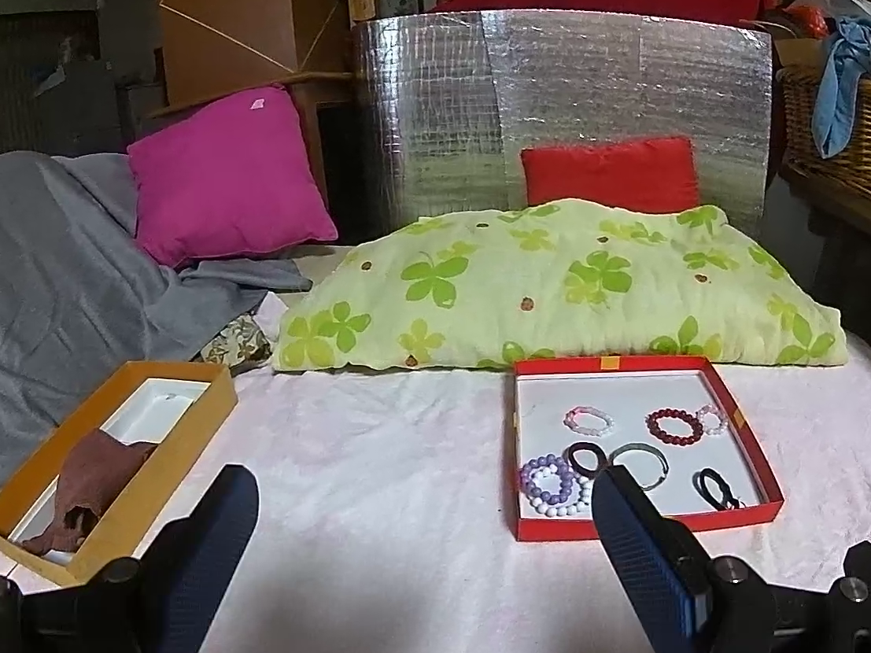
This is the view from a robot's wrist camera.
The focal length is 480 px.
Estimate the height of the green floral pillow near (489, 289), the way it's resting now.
around 0.142 m
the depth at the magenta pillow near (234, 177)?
around 0.831 m
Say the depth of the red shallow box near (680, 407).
around 0.525 m
